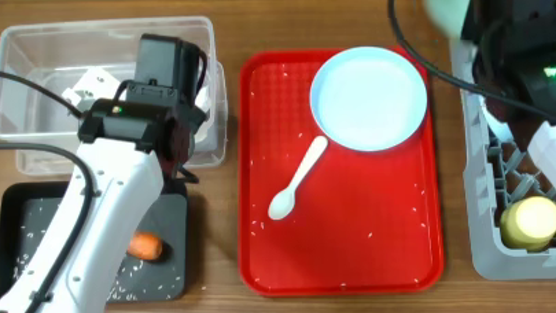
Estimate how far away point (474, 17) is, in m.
0.641
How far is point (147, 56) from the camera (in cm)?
59.5
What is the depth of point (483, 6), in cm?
52.6
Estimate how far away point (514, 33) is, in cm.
50.8
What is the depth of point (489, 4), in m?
0.520
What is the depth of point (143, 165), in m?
0.518
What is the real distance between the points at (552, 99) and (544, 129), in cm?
2.4
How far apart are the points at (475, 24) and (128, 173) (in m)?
0.382
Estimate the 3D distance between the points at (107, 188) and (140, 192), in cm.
3.4
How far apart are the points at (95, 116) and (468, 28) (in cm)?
38.1
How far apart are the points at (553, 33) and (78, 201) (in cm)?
40.7
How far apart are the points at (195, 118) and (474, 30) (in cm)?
33.5
